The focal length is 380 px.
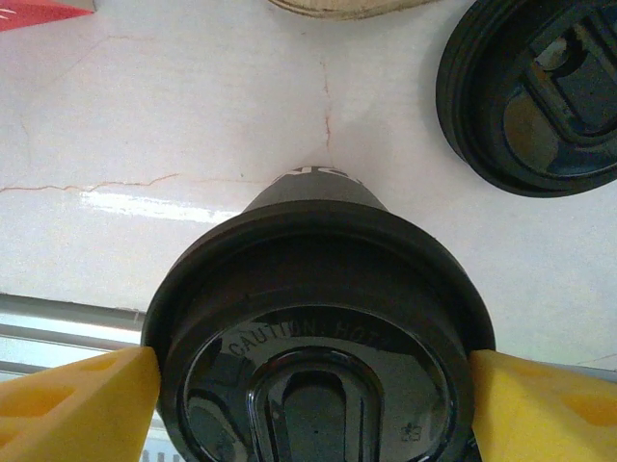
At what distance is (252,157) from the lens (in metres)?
0.18

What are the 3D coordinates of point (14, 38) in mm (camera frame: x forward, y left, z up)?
(166, 129, 85)

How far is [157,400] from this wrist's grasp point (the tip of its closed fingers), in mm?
40

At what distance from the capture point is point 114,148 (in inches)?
7.24

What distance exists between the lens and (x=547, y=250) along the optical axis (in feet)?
0.66

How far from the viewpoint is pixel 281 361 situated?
0.08 metres

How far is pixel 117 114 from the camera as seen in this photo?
178 mm

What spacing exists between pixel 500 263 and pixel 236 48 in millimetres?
171

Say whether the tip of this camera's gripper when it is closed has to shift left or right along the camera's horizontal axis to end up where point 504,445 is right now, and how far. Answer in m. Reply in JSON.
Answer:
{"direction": "right", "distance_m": 0.040}

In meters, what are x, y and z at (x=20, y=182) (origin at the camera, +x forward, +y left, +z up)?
(0.192, 0.146, 0.025)

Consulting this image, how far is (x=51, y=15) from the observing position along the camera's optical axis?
6.33 inches

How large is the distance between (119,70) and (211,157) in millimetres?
55

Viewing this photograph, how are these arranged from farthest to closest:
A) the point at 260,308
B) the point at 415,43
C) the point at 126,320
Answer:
1. the point at 126,320
2. the point at 415,43
3. the point at 260,308

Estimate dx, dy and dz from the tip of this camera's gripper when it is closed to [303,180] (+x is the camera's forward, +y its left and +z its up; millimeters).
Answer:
(58, 3, 54)

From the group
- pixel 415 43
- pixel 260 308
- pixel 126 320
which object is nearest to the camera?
pixel 260 308

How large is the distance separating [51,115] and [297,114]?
117 millimetres

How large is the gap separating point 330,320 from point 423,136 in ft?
0.42

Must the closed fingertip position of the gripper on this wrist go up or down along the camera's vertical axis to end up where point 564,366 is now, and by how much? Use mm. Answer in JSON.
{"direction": "down", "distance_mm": 49}

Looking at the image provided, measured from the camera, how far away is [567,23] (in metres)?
0.12

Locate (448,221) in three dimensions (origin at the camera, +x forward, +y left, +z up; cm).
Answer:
(19.5, -7.3, 0.5)

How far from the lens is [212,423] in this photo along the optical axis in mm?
88

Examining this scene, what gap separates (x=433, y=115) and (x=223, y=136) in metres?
0.10

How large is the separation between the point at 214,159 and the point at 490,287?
6.41 inches

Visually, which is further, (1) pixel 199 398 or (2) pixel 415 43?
(2) pixel 415 43

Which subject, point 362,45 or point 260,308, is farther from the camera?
point 362,45

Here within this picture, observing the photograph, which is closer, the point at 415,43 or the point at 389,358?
the point at 389,358

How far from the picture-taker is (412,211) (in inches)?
7.60
